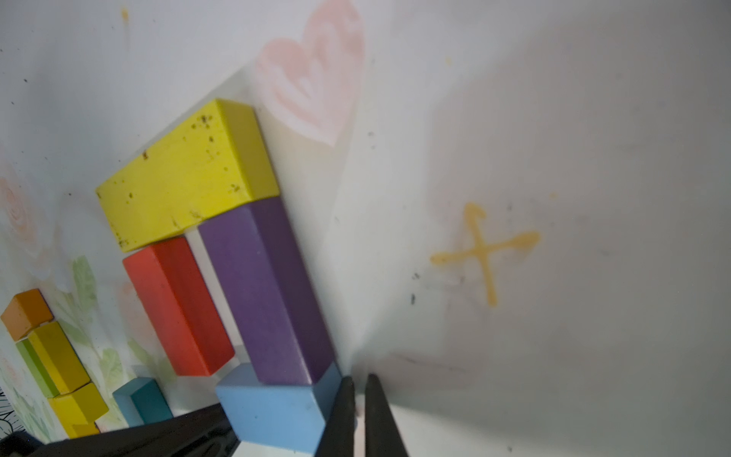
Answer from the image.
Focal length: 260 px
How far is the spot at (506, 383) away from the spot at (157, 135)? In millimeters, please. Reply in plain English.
The direct distance between the spot at (506, 383) and the spot at (157, 135) works out to 155 mm.
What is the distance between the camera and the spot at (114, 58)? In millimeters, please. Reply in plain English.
The picture puts the spot at (114, 58) at a depth of 106 mm.
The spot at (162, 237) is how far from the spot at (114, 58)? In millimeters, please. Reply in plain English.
The Euclidean distance from the spot at (114, 58) to the spot at (162, 237) measures 74 mm.
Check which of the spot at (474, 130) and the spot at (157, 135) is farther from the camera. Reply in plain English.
Of the spot at (474, 130) and the spot at (157, 135), the more distant from the viewpoint is the spot at (157, 135).
